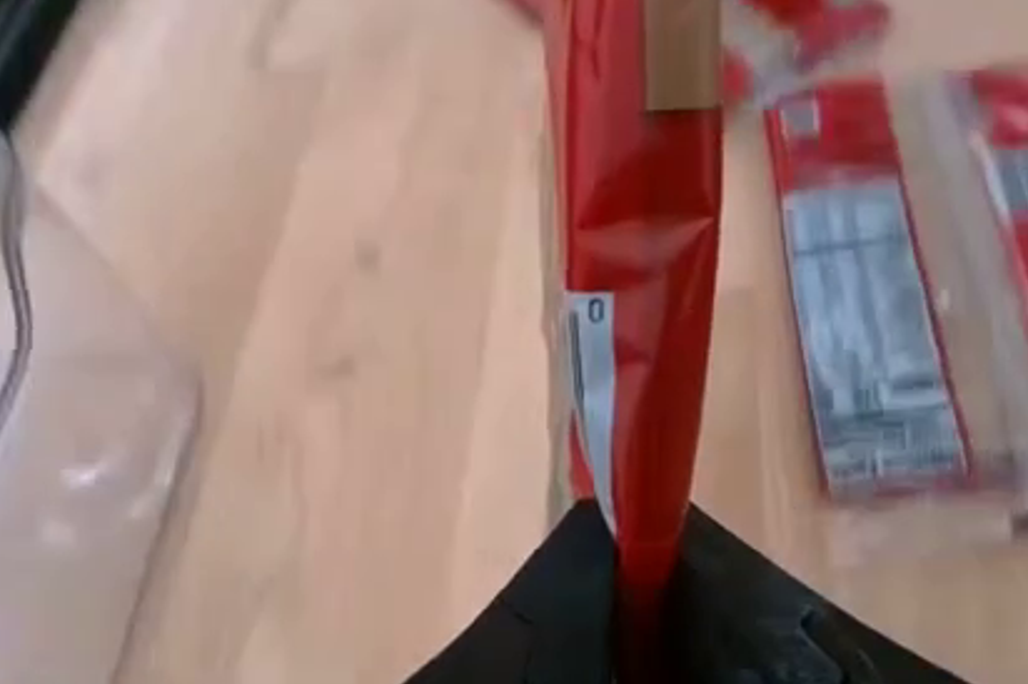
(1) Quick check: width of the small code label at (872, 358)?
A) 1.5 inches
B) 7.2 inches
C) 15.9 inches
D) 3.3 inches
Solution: A) 1.5 inches
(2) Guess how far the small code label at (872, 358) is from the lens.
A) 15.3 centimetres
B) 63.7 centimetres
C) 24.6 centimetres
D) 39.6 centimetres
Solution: C) 24.6 centimetres
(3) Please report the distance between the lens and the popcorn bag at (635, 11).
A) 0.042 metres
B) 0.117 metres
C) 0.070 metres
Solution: C) 0.070 metres
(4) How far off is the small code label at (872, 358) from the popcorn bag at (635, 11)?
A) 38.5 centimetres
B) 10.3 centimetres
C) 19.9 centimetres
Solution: C) 19.9 centimetres
